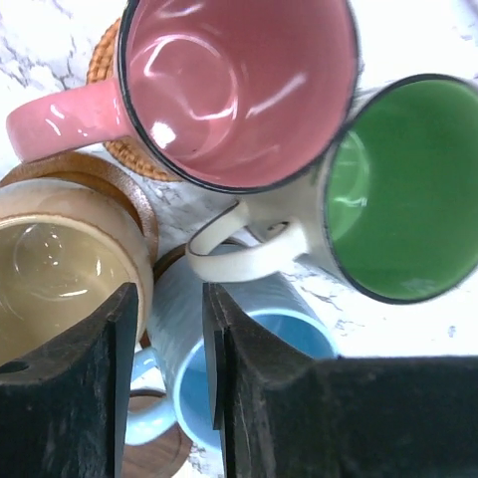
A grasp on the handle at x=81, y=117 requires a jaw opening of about 1.8 centimetres.
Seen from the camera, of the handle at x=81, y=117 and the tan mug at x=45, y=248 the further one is the tan mug.
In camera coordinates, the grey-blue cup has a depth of 19.5 centimetres.
